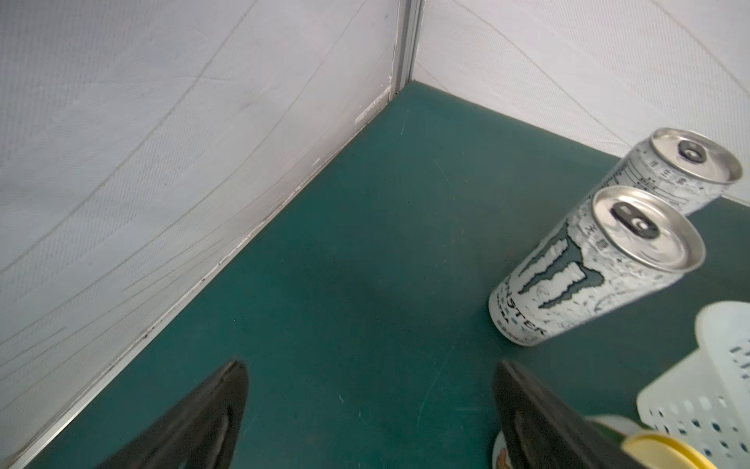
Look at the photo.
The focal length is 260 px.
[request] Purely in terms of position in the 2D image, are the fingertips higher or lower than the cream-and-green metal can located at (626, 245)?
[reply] lower
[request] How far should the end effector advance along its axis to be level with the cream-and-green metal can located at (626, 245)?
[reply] 0.056 m
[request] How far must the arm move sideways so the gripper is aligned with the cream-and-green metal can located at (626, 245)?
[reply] right by 0.134 m
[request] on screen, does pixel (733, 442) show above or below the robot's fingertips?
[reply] below
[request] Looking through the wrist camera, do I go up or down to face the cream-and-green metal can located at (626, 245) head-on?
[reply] up
